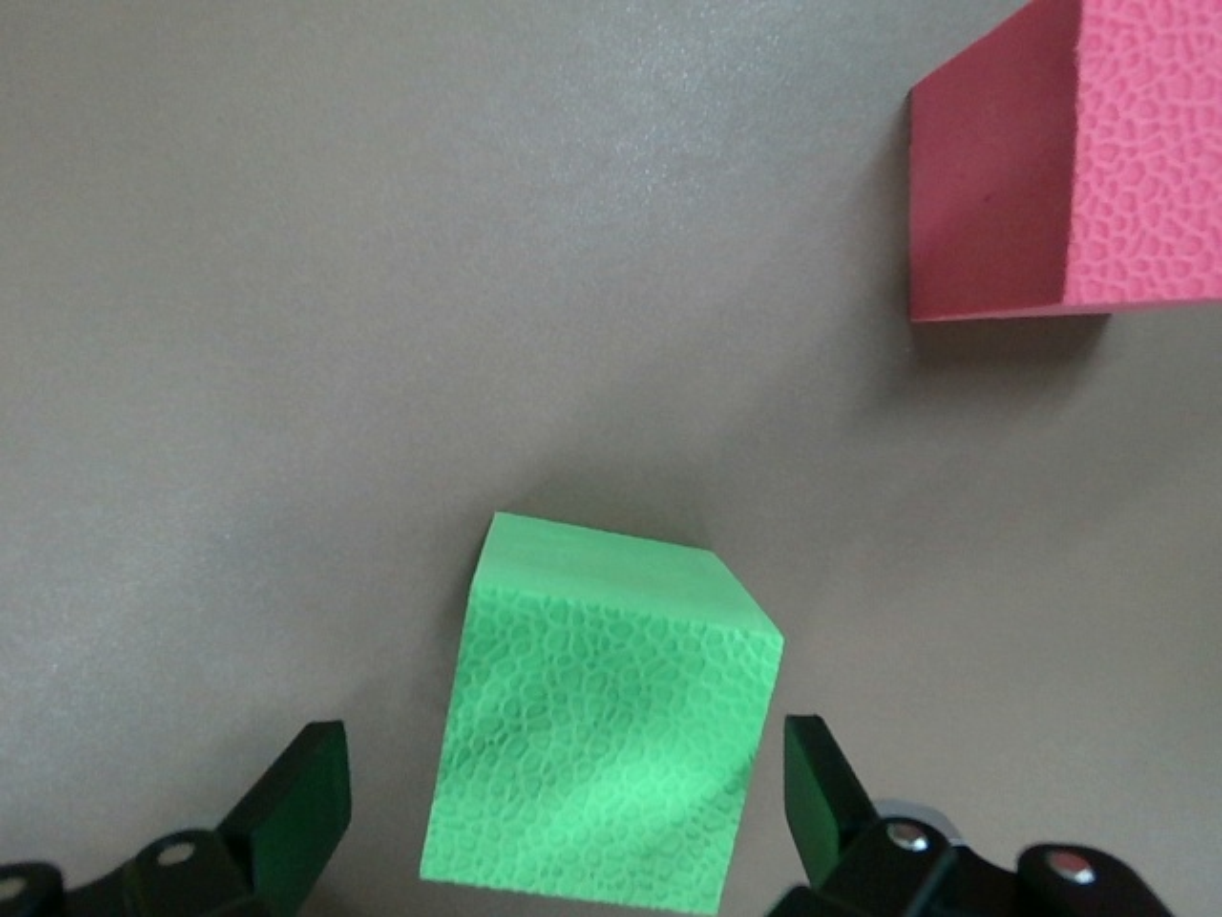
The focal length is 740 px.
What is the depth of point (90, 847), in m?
0.195
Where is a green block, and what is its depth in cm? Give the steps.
Position in the image: (621, 660)
Edge pixels: (453, 694), (754, 749)
Size in the image = √((754 - 453)² + (749 - 694)²) = 306 px
Actual size ≈ 5.8 cm
Depth = focal length × actual size / size in the image = 740 × 5.8 / 306 = 14.0 cm
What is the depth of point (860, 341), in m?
0.194
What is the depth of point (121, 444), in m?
0.182
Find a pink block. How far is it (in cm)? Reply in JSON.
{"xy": [1066, 138], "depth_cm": 13.5}
